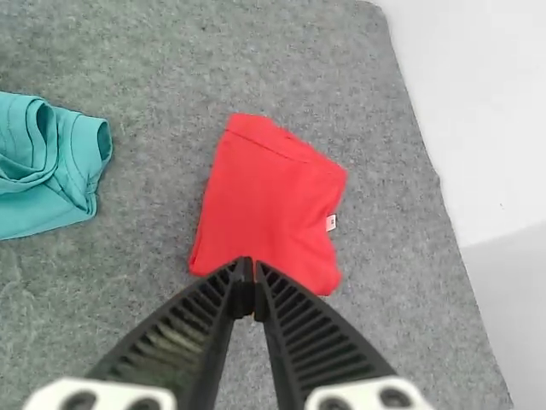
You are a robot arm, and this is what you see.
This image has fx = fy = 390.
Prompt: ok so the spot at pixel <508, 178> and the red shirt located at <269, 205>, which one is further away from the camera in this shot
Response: I think the spot at pixel <508, 178>.

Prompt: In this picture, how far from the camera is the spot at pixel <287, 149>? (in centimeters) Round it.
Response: Depth: 37 centimeters.

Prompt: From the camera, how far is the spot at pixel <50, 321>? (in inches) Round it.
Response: That's 11 inches.

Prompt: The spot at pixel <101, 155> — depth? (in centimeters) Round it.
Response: 32 centimeters.

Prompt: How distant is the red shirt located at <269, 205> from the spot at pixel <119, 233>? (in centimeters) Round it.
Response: 13 centimeters

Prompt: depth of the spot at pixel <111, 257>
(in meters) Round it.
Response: Looks like 0.32 meters.

